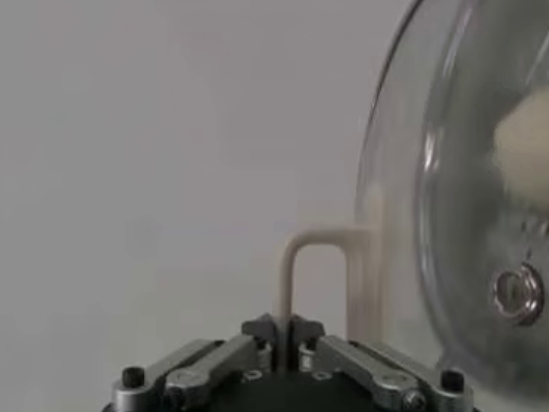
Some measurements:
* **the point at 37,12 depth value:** 20.6 inches
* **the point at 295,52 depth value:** 20.9 inches
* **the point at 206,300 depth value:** 19.6 inches
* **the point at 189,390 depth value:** 5.9 inches
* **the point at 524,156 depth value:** 12.2 inches
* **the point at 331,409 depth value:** 5.9 inches
